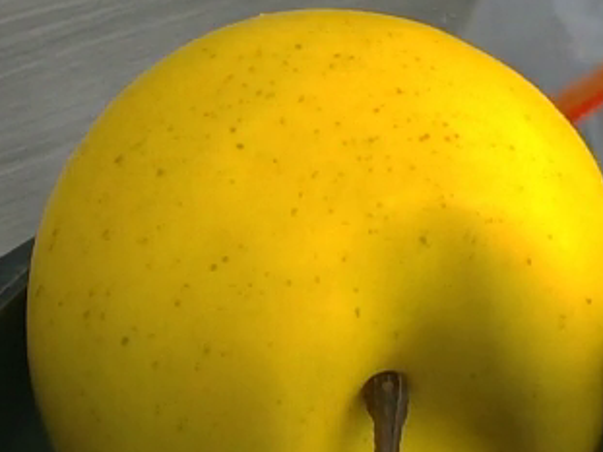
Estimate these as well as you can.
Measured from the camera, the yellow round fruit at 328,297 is 8.0 centimetres away.
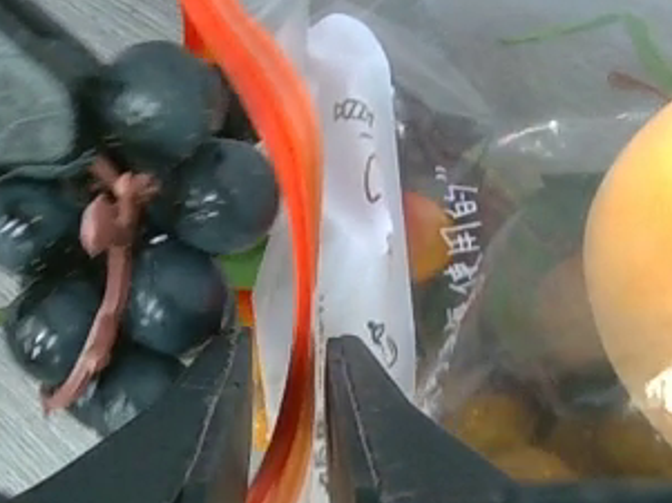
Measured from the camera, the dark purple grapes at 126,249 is 13.7 centimetres away.
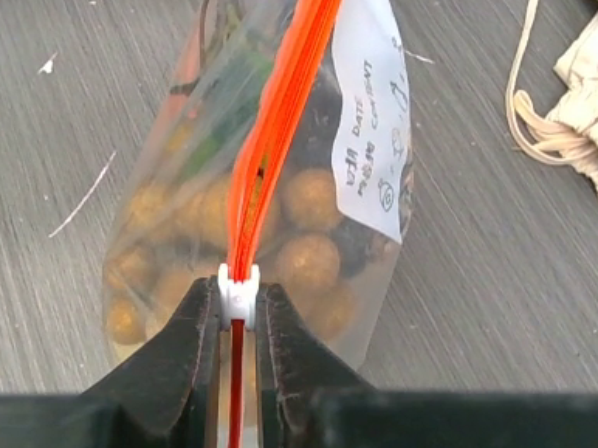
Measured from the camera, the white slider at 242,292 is 13.5 centimetres away.
